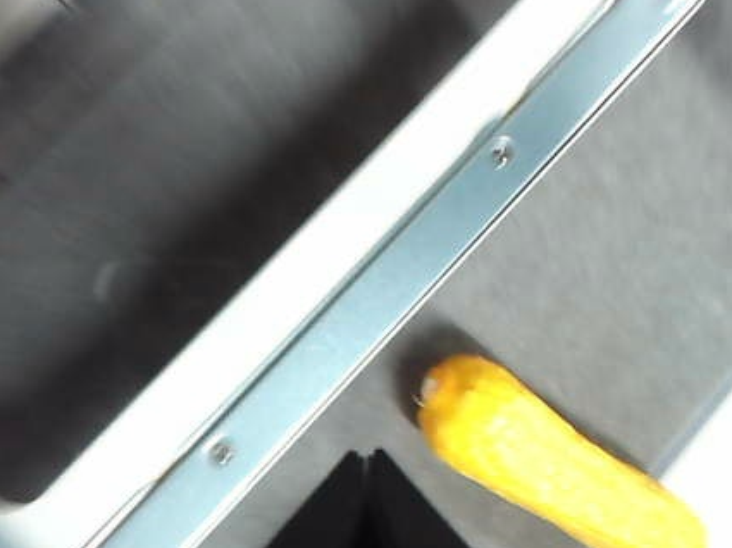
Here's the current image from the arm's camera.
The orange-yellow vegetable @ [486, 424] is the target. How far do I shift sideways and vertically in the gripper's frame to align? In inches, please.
You'd move 1.5 inches right and 2.6 inches down.
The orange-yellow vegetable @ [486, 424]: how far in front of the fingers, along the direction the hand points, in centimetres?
12.6 centimetres more.
